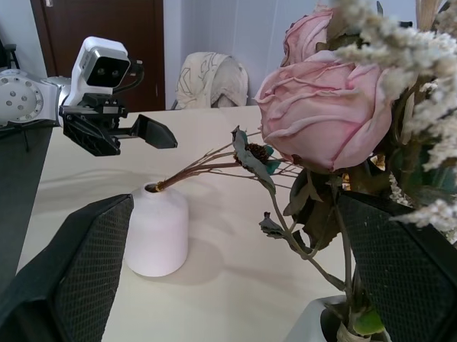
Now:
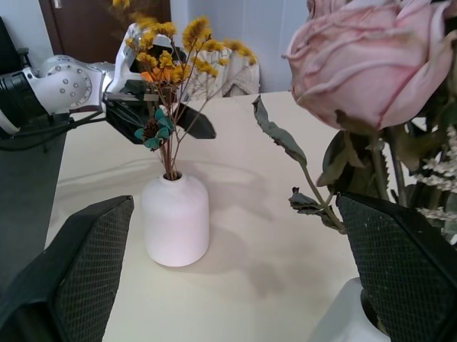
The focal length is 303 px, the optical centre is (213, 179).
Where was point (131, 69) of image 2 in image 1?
moved
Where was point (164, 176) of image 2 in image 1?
[146, 188]
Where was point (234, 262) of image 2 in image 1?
[211, 274]
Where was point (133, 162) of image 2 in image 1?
[117, 169]
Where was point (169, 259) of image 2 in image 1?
[147, 269]
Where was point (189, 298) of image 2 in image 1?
[165, 309]
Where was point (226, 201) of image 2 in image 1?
[207, 212]
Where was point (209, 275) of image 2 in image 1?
[186, 286]
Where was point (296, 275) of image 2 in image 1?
[270, 289]
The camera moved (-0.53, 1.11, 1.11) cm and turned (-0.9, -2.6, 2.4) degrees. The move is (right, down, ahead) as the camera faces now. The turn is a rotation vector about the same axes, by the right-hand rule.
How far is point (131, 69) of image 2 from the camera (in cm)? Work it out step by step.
Match in image 1: it moved, so can't triangulate
Estimated depth: about 30.3 cm
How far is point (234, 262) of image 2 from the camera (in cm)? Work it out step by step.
Match in image 1: (211, 274)
Lens distortion: small
Corrected for the turn = (211, 274) rotated by (0.9, 2.6, -2.4) degrees = (229, 269)
Shift in y = 269 - 262 = 7 px, too small to triangulate
Estimated depth: about 36.1 cm
